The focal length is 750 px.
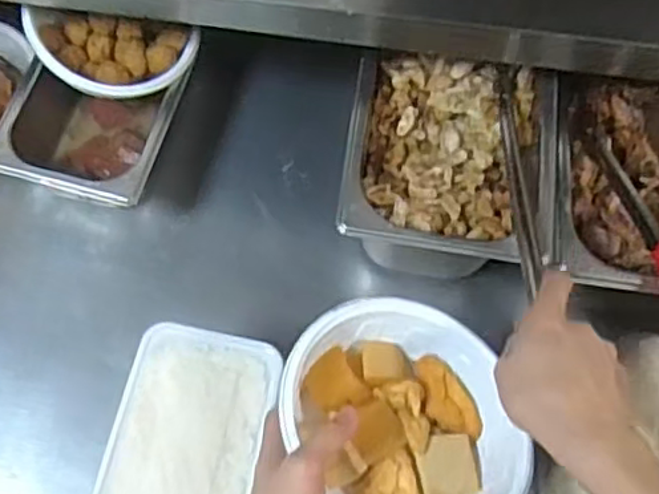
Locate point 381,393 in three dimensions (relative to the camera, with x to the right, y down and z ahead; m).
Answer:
(0.037, 0.105, 0.560)

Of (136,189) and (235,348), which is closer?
(235,348)

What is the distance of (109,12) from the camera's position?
2.354ft

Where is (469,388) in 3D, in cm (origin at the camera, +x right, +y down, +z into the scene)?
(10.1, 10.2, 57.5)

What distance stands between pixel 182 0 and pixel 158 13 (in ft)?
0.092

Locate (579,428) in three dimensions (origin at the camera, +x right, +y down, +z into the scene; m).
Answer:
(0.149, 0.108, 0.482)

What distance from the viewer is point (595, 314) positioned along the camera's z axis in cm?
69.5

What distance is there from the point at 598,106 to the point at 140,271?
474 millimetres

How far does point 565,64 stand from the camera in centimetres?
67.7

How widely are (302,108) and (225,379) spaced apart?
1.119 feet

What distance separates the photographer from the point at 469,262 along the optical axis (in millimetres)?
735

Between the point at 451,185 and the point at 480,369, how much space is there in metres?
0.175

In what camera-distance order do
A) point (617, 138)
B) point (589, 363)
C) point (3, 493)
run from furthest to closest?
1. point (617, 138)
2. point (3, 493)
3. point (589, 363)

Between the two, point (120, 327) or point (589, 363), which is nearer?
point (589, 363)

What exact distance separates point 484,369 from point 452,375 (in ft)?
0.078

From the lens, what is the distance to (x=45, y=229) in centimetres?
75.6

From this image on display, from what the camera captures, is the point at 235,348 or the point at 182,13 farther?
the point at 182,13

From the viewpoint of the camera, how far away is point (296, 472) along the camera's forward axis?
17.53 inches

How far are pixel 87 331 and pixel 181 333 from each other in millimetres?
178

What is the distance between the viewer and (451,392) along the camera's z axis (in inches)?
22.55

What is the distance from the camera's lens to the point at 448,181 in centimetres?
66.6

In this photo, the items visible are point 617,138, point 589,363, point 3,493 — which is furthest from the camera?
point 617,138

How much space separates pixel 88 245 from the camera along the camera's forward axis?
75.8cm
